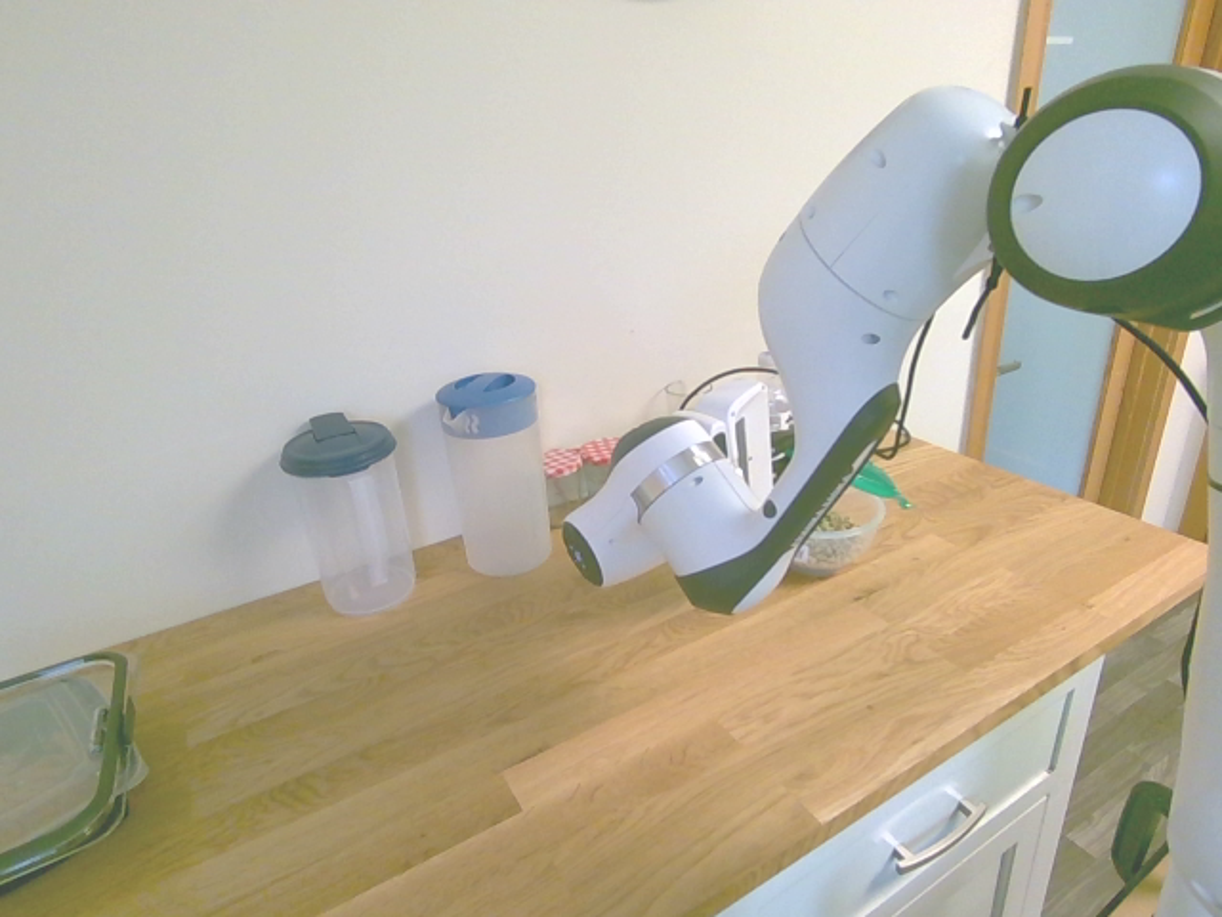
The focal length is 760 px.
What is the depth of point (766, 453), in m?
0.833
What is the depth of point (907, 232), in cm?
42.7
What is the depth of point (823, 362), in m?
0.490
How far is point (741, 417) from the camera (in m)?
0.779
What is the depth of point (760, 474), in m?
0.824
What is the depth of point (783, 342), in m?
0.502
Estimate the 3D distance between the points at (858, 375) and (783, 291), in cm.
7.2
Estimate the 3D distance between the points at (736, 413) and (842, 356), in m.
0.285
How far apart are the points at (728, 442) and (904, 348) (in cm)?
28.0
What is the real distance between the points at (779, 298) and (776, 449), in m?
0.370
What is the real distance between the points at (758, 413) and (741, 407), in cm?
3.2
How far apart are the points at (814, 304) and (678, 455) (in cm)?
19.9
